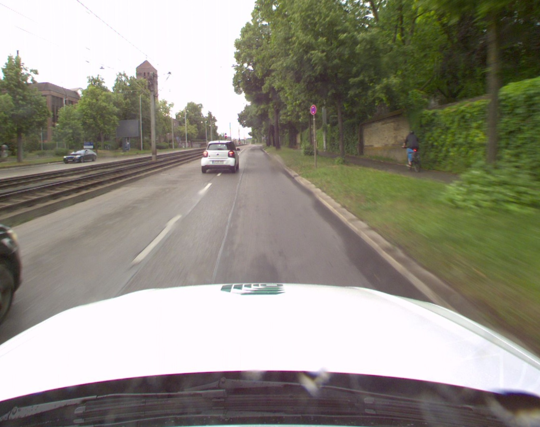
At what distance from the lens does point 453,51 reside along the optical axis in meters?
17.3

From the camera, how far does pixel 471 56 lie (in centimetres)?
1625

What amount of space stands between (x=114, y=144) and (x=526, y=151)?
70769 millimetres

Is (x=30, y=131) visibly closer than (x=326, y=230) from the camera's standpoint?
No

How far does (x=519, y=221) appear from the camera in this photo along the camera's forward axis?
5.71m

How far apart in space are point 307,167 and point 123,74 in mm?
63258

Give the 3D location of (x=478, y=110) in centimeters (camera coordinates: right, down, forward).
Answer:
(669, -329, 1234)

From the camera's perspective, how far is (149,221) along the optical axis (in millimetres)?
7474

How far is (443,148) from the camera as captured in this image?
48.1 feet

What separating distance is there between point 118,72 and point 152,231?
7095cm

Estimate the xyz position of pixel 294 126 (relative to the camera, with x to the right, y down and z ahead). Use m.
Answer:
(3.88, -14.02, 61.55)

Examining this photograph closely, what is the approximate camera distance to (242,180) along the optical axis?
47.9 feet

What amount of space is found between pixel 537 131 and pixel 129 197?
1100cm

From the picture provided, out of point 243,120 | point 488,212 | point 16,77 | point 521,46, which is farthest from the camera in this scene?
point 243,120

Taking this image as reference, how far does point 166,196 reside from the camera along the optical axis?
11.2 metres

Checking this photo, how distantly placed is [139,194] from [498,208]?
360 inches

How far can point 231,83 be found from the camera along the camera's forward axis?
32924 millimetres

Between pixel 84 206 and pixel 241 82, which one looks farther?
pixel 241 82

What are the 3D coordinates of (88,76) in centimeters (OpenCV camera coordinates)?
(-3036, -2210, 5870)

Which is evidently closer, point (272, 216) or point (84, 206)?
point (272, 216)

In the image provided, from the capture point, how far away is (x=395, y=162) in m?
19.3

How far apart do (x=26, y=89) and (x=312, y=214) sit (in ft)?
120

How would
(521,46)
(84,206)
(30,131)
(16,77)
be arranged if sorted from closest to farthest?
(84,206) < (521,46) < (16,77) < (30,131)
